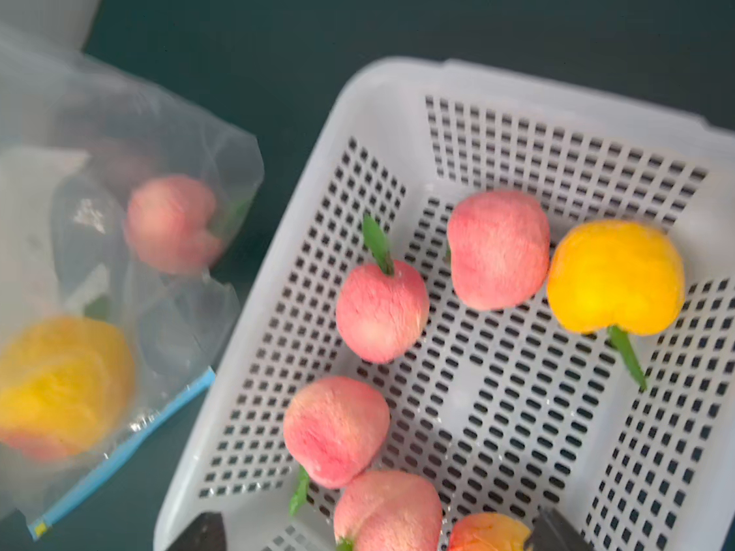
Q: If y grows downward from the top of the photo, does the pink fruit at (497, 227) have a smaller y than the peach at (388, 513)?
A: Yes.
Q: Pulling the pink fruit at (497, 227) to centre it in the picture: is the leading edge its right or left side?
A: Left.
